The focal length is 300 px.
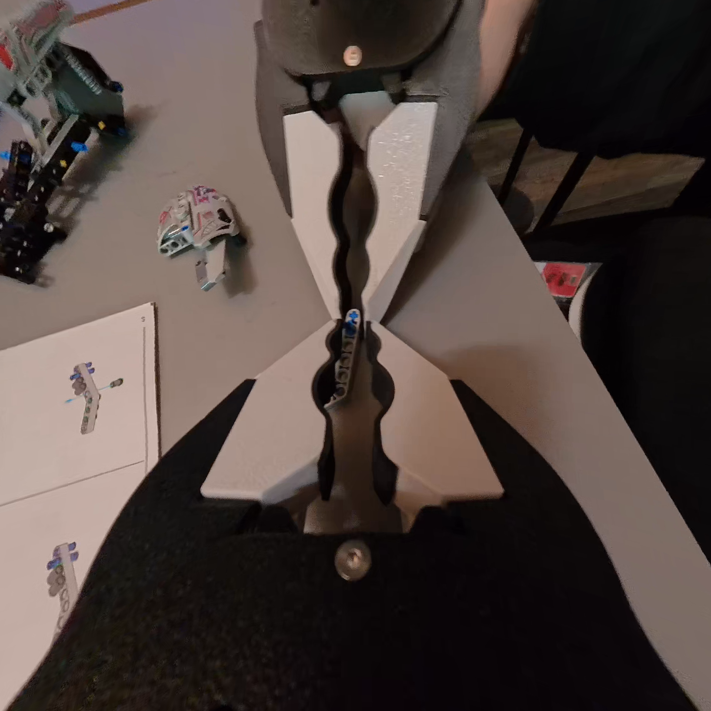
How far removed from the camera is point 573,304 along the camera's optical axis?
0.768 feet

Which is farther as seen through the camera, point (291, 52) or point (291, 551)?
point (291, 52)

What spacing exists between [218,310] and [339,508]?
135 millimetres

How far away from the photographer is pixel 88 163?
0.26 meters

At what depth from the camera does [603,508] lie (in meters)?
0.13

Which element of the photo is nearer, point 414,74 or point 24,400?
point 414,74

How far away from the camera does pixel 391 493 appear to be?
76mm

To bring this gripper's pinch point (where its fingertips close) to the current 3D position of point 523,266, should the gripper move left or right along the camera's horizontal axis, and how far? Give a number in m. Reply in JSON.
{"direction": "right", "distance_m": 0.097}

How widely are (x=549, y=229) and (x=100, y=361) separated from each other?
18.70 inches

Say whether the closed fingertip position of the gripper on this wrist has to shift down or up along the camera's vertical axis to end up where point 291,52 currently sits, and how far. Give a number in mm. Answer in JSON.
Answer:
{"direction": "up", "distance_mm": 103}

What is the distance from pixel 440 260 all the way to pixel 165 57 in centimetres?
36.2

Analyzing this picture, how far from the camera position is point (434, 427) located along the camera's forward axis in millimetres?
80

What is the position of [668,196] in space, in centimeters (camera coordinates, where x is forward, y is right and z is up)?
(99.5, 104.6, 53.2)

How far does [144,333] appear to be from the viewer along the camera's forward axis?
186 mm

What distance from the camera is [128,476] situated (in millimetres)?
156

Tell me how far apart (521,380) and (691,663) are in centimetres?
11.4

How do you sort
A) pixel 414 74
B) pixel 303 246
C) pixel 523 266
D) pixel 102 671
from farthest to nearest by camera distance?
pixel 523 266
pixel 303 246
pixel 414 74
pixel 102 671

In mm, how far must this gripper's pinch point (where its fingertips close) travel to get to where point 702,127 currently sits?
257

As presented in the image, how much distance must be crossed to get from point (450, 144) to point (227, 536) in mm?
143

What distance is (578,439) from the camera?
5.43 inches

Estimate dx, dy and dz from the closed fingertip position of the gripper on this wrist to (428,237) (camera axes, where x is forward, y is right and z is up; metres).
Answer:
(0.034, 0.046, 0.060)

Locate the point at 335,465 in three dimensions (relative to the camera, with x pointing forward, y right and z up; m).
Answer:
(0.147, -0.010, -0.054)

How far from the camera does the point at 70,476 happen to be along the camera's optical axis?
16.0cm

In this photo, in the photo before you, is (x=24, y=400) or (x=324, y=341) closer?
(x=324, y=341)

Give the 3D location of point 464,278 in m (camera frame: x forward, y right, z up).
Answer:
(0.174, 0.064, 0.045)

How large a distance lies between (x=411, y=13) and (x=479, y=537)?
15.8 cm

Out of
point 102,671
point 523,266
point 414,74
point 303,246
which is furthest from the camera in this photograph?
point 523,266
